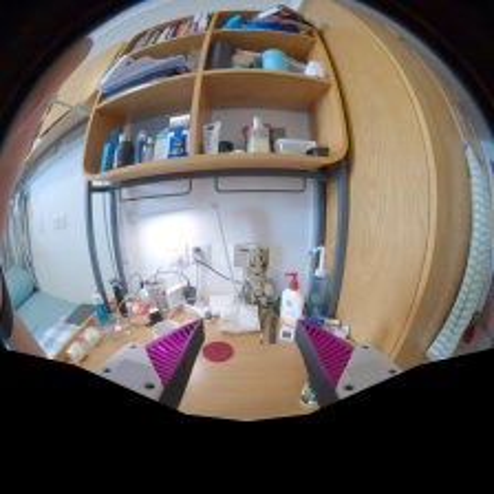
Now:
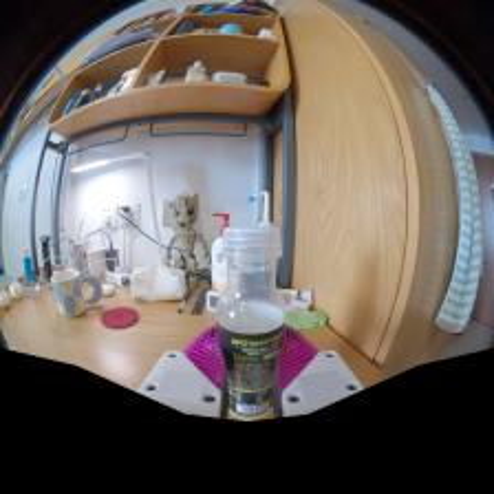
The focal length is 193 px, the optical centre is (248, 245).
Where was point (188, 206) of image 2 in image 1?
[262, 261]
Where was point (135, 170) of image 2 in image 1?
[201, 214]
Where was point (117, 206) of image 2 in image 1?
[187, 245]
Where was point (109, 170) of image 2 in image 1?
[172, 213]
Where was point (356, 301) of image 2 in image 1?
[374, 342]
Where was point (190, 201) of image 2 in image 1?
[264, 257]
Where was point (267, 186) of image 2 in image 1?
[321, 228]
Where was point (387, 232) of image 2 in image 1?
[397, 314]
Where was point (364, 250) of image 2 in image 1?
[384, 316]
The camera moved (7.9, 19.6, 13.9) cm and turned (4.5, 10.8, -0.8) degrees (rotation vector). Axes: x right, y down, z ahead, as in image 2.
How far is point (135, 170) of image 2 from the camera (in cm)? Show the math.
In image 1: (201, 214)
Lens distortion: too large to triangulate
Depth: about 55.9 cm
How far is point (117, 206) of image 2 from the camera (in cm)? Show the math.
In image 1: (187, 245)
Lens distortion: too large to triangulate
Depth: about 56.1 cm
